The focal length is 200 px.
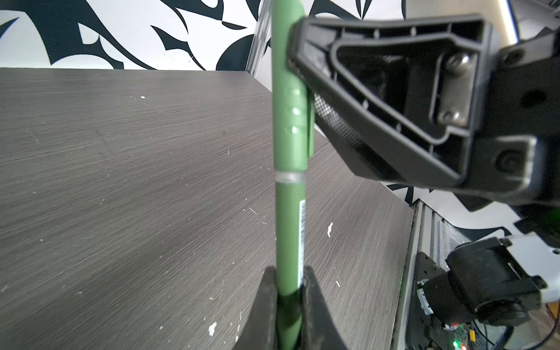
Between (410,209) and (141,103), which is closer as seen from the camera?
(141,103)

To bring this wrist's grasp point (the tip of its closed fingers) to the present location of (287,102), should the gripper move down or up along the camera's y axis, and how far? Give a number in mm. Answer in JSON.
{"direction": "up", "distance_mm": 71}

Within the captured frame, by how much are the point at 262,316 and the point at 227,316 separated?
21.1cm

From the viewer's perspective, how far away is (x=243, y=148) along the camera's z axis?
1.411 ft

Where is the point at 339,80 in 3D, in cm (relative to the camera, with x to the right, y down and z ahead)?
(1.9, -2.9, 6.9)

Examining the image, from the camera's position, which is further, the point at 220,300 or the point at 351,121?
the point at 220,300

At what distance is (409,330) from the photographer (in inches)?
11.47

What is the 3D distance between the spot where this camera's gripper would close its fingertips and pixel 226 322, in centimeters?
18.0

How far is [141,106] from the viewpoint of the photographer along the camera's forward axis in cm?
39.0

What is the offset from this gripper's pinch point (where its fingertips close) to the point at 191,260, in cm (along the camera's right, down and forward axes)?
(-11.9, 5.9, 15.1)

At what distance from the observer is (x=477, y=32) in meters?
0.075

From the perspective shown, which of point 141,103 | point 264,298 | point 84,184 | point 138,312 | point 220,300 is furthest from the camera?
point 141,103

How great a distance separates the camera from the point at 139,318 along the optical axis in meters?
0.194

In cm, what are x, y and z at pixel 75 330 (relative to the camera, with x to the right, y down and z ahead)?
(-18.8, 13.5, 17.4)

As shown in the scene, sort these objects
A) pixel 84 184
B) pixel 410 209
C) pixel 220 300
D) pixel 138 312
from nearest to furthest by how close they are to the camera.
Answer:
pixel 138 312 < pixel 220 300 < pixel 84 184 < pixel 410 209

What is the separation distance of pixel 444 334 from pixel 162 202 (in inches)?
18.51

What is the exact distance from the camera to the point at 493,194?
0.230ft

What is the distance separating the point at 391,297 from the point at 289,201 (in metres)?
0.364

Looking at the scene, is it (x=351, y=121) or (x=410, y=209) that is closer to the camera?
(x=351, y=121)

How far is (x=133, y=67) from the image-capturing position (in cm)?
49.0

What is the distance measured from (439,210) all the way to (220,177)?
61.4 cm

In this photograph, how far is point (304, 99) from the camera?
0.223 feet

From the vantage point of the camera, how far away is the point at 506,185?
0.067m

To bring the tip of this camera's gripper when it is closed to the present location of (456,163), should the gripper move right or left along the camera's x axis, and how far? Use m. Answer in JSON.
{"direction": "right", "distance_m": 0.066}

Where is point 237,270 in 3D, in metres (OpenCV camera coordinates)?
(-0.066, 0.128, 0.259)

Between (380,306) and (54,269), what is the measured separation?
407 millimetres

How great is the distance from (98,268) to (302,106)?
274mm
